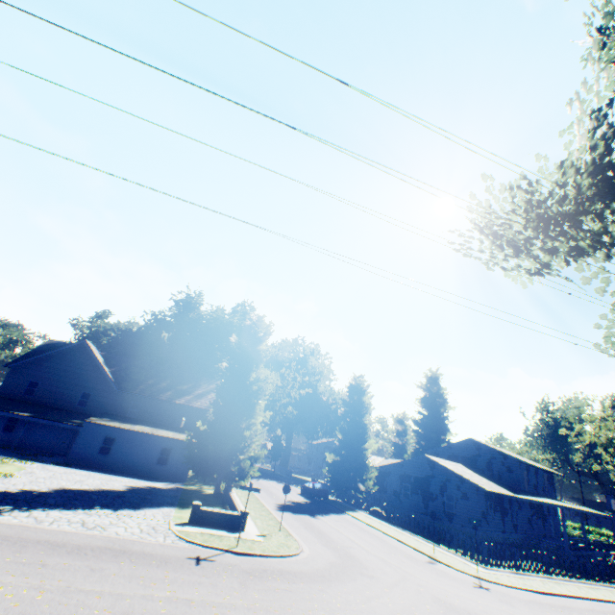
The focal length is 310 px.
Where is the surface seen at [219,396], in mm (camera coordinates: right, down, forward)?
(-7841, 7927, 27422)

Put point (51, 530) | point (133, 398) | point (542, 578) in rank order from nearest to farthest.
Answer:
1. point (51, 530)
2. point (542, 578)
3. point (133, 398)

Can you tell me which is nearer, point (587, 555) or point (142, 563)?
point (142, 563)

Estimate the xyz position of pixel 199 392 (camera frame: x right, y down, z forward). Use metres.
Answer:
(-13.35, 10.50, 37.97)

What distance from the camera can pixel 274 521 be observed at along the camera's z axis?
19.5m

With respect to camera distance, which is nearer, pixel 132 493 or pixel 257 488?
pixel 257 488

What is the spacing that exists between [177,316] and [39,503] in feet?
137

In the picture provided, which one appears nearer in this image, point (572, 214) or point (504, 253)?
point (572, 214)

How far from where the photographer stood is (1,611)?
21.3 ft

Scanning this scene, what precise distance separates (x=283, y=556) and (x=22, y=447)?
102ft

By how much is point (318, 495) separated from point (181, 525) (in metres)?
24.0

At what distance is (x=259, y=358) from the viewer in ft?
96.0

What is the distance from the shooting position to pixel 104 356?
38.4 m

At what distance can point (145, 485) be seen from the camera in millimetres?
23172

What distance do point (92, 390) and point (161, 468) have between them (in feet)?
40.4

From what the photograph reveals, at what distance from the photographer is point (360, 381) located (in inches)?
1735

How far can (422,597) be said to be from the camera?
12.1 metres

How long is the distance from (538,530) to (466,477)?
14.1 metres

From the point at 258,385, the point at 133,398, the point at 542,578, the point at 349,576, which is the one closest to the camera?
the point at 349,576

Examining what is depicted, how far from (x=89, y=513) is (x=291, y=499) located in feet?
72.1

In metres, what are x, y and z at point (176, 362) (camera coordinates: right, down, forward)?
(-18.72, 7.88, 43.88)

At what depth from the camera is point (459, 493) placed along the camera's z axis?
29.6 meters

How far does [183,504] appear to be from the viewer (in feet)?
64.6
